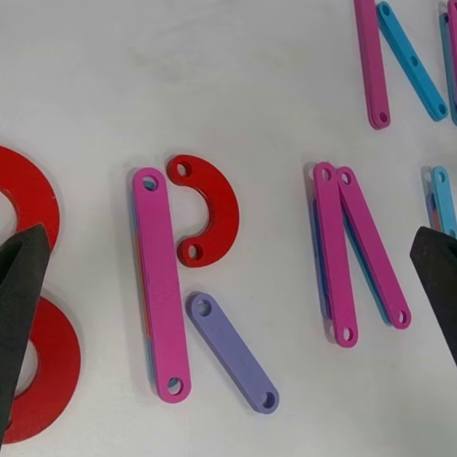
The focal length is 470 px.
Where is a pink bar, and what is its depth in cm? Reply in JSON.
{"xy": [149, 188], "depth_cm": 27.2}
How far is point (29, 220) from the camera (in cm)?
23.4
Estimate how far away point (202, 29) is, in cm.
31.5
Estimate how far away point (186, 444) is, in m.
0.265
